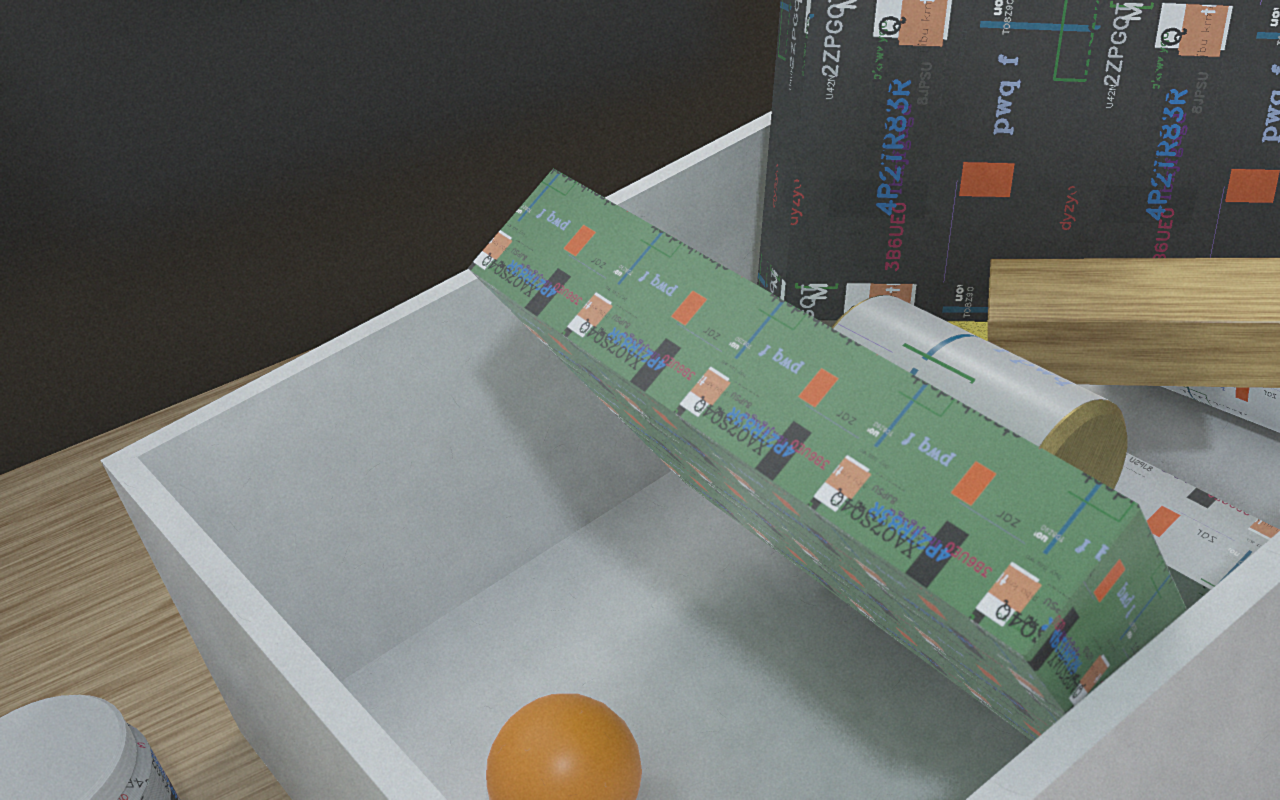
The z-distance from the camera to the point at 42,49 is 85.7 cm.
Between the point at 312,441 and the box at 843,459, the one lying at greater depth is the point at 312,441.
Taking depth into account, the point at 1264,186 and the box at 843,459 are 37.8 cm apart.
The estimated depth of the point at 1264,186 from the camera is 70.0 cm.
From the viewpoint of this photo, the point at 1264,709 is 44.4 cm away.
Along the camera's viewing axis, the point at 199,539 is 54.8 cm out.
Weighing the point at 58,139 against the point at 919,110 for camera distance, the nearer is the point at 919,110.
